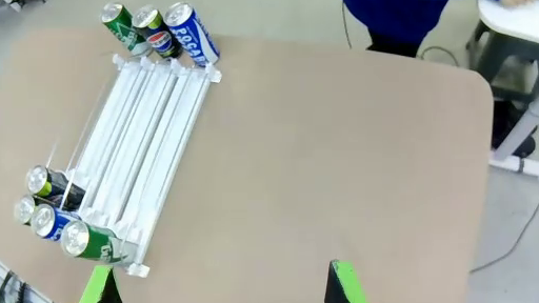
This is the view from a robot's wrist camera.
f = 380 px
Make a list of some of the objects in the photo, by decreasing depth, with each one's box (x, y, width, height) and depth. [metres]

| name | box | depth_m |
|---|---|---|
| green soda can | [100, 3, 53, 54] | 0.652 |
| blue soda can | [164, 2, 56, 65] | 0.594 |
| black soda can | [26, 165, 59, 45] | 0.578 |
| blue soda can | [31, 204, 46, 37] | 0.523 |
| green soda can | [60, 220, 77, 44] | 0.492 |

